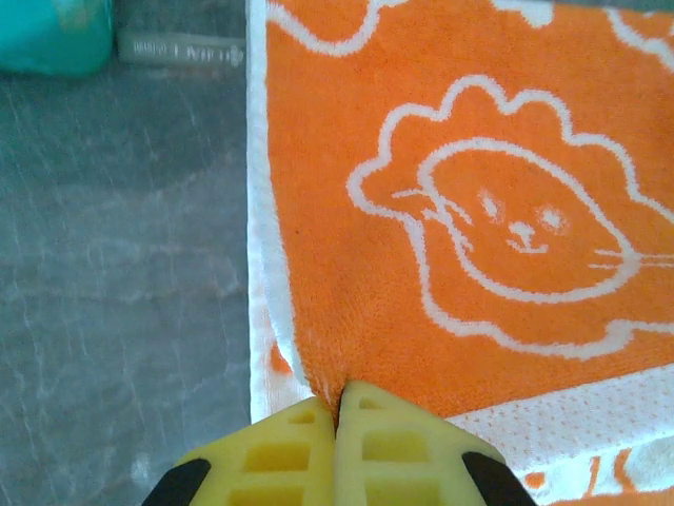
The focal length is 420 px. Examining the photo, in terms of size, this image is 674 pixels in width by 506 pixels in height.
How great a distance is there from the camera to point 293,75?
172mm

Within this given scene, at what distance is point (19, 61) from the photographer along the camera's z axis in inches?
6.34

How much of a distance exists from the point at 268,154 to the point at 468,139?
94mm

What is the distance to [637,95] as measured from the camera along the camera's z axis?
0.21 m

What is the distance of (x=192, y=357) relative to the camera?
191 mm

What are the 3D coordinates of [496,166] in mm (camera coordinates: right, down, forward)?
(77, -41, 194)

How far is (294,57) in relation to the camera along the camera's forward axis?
0.563 feet

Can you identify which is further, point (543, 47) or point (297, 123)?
point (543, 47)

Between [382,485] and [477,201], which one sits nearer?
[382,485]

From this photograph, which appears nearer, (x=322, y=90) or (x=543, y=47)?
(x=322, y=90)

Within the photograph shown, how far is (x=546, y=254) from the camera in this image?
0.612 ft

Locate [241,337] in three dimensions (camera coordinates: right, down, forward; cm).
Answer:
(-4.2, 3.9, 19.5)

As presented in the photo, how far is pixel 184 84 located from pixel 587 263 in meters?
0.20

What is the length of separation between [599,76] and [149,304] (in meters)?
0.25

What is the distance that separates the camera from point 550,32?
0.20 metres

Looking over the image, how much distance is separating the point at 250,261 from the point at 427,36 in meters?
0.13

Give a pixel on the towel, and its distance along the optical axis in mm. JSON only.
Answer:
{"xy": [474, 211], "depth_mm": 185}

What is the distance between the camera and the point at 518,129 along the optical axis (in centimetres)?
20.0
